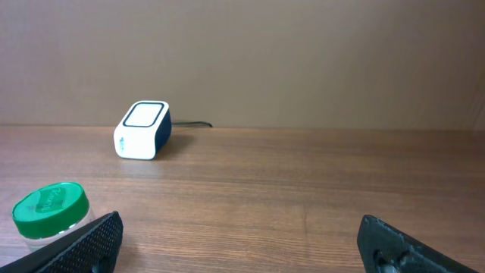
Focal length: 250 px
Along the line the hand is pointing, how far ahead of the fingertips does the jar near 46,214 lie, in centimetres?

11.9 cm

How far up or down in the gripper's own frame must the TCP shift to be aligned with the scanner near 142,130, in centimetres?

Down: 12.2 cm

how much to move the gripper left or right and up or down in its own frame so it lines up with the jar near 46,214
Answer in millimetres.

Left: 198 mm, down: 105 mm

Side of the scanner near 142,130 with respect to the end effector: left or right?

Left

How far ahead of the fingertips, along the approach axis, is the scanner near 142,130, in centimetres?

37.3 cm

